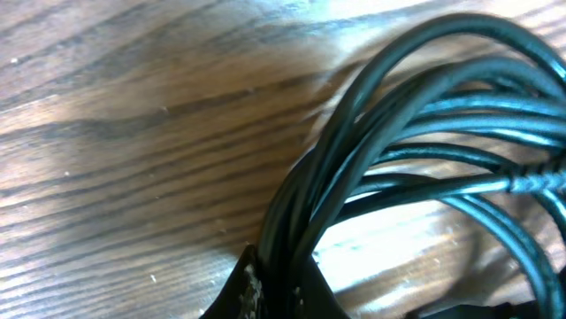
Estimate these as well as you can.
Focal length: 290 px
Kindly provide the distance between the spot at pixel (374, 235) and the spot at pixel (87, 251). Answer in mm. 96 mm
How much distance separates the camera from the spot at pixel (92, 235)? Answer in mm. 90 mm
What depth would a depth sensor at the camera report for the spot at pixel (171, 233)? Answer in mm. 92 mm
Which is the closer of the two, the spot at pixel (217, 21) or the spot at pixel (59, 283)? the spot at pixel (217, 21)
